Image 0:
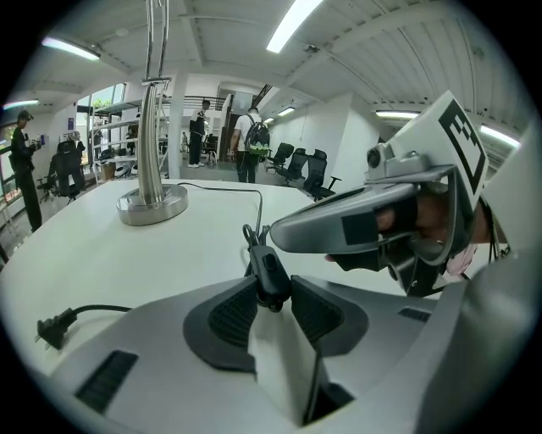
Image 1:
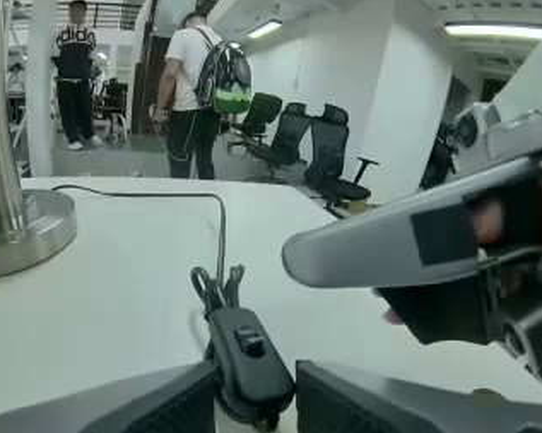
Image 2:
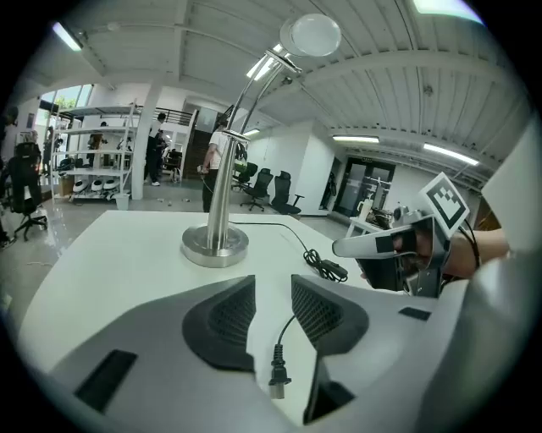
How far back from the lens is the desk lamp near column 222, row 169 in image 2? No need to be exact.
0.2 metres
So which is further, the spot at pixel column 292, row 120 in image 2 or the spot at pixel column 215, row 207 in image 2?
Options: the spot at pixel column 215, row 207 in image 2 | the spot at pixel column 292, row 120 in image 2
the spot at pixel column 292, row 120 in image 2
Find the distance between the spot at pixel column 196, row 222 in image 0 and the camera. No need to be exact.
0.2 metres
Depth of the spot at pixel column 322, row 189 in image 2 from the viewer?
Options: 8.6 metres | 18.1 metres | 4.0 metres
4.0 metres
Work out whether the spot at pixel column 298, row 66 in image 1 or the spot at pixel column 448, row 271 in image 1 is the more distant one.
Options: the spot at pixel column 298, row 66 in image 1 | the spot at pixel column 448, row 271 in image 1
the spot at pixel column 298, row 66 in image 1
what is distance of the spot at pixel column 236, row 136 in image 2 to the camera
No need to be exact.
0.2 metres
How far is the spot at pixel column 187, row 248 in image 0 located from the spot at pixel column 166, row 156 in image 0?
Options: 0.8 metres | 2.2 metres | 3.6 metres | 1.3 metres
3.6 metres
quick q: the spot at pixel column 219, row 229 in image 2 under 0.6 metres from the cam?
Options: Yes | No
Yes
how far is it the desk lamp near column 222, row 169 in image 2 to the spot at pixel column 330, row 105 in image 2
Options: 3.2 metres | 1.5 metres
3.2 metres
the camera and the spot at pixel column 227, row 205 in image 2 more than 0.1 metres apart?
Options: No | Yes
Yes
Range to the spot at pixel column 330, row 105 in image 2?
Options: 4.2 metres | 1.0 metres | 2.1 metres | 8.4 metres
2.1 metres
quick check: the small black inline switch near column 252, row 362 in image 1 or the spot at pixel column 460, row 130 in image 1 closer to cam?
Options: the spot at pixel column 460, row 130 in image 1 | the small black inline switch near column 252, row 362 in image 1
the small black inline switch near column 252, row 362 in image 1
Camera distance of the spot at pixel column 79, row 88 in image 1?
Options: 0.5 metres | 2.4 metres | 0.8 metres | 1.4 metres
2.4 metres
